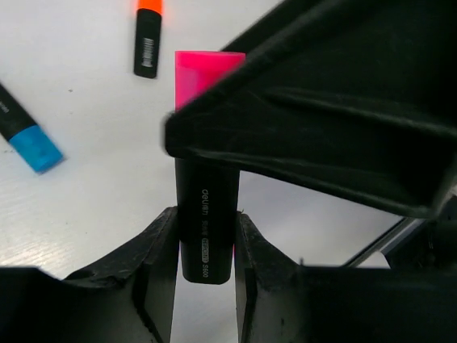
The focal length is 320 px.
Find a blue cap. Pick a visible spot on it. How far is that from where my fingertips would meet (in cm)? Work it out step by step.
Where the fingertips would meet: at (206, 219), depth ≈ 14.9 cm
Blue cap: at (31, 144), depth ≈ 25.0 cm
Forward = object depth − fingertip depth = 25.0 − 14.9 = 10.1 cm
Right of the fingertips ≈ -14.3 cm
Down from the fingertips ≈ -4.8 cm
Total distance = √(forward² + right² + down²) = √(10.1² + (-14.3)² + (-4.8)²) = 18.2 cm
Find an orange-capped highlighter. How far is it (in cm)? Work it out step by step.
Pixel: (148, 25)
Edge pixels: (136, 31), (160, 33)
Size in the image = √((160 − 136)² + (33 − 31)²) = 24 px
Physical size ≈ 2.5 cm
Depth = focal length × physical size / size in the image = 320 × 2.5 / 24 = 33.3 cm
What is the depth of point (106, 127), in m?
0.294
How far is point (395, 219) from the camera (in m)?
0.428
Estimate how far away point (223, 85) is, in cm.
8.9
